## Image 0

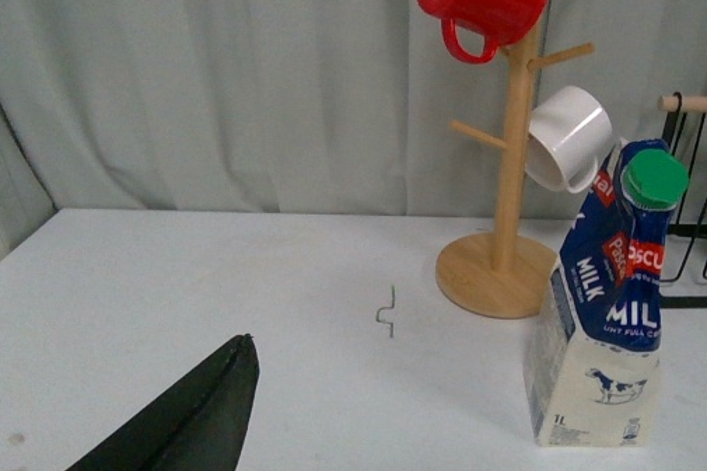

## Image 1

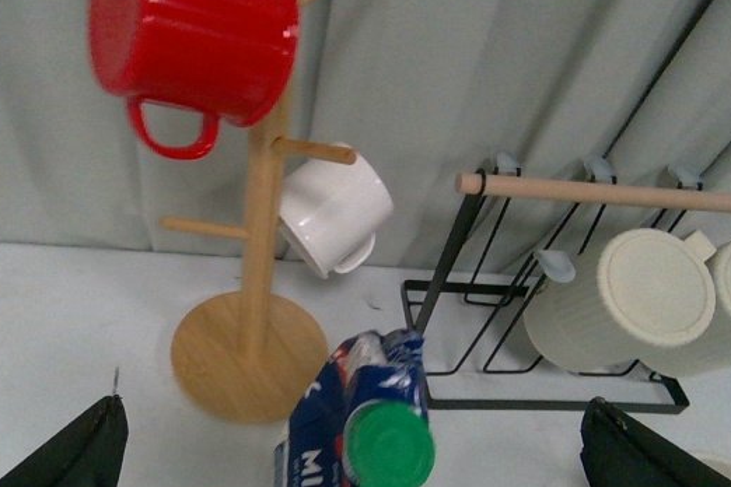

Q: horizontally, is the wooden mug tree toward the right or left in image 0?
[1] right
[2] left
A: 1
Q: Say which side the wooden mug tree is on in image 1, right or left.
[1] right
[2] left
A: 2
